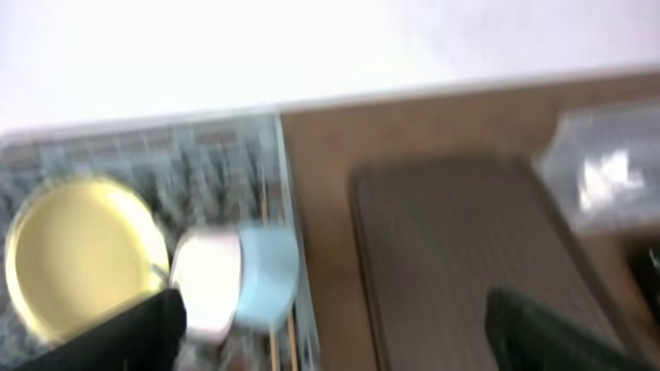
> To get my fingers lined up with the yellow plate @ <86, 250>, which way and how far do I move sideways? I need it in inches. Use a full sentence.
The lateral move that lines the hand up with the yellow plate @ <86, 250> is 10.1 inches to the left.
> How far in the gripper's pointing direction does the dark brown tray @ <461, 230> lie beyond the fingertips? I need it in inches. Use a full sentence.
Counting only the direction the gripper points, the dark brown tray @ <461, 230> is ahead of the jaw tips by 13.2 inches.
> Estimate the left/right move needed to align the gripper with the dark brown tray @ <461, 230>. I need it in inches. Use a full sentence.
The side offset from the fingertips to the dark brown tray @ <461, 230> works out to 7.3 inches to the right.
> How far does the TCP still need to travel forward to reach the level of the yellow plate @ <86, 250>? I need it in inches. Use a full sentence.
Projected onto the approach axis, the distance from the fingertips to the yellow plate @ <86, 250> comes to 8.3 inches.
